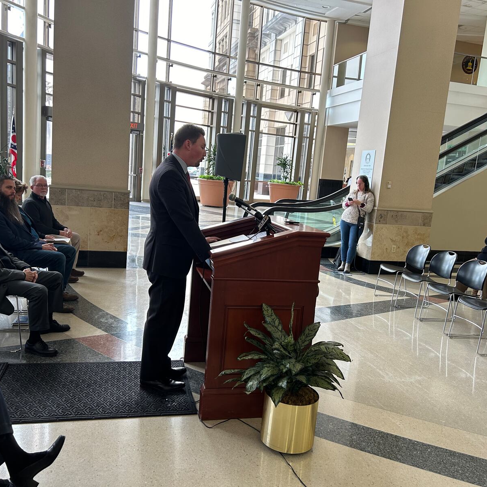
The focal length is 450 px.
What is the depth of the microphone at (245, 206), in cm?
293.4
